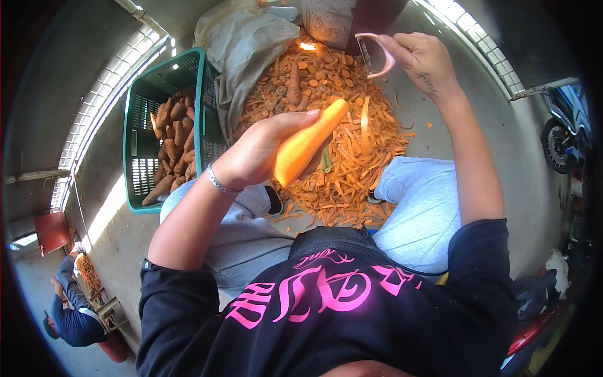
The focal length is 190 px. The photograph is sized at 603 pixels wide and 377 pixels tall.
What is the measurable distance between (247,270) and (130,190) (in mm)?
519

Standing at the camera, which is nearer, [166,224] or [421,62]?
[421,62]

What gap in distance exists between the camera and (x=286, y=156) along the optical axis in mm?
178

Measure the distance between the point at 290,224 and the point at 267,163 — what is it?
1.970 feet

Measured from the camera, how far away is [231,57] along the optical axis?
48.9 cm

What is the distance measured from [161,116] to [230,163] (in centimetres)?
63.9

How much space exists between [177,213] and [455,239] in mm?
416

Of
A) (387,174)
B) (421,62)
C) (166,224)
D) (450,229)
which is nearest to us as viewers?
(421,62)

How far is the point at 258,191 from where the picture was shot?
1.895ft

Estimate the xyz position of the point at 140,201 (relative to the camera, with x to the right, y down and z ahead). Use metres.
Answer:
(-0.564, 0.042, 0.494)

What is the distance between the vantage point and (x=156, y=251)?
8.26 inches

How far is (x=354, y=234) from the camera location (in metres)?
0.36

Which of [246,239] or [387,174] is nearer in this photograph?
[246,239]

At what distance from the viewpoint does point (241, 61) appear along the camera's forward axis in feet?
1.58

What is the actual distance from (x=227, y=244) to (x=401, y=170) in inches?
20.32

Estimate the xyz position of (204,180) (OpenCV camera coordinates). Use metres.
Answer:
(-0.108, -0.010, 0.193)

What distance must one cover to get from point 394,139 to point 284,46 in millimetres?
544

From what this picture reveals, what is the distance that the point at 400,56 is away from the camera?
0.18m

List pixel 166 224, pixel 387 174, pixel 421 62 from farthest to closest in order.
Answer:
pixel 387 174
pixel 166 224
pixel 421 62

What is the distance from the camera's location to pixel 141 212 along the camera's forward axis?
45.2 cm

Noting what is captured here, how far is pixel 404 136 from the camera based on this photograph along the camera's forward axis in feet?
2.31

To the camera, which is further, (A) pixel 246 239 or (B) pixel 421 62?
(A) pixel 246 239

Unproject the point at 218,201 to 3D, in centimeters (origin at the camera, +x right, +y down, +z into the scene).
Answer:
(-9.7, 1.4, 20.7)
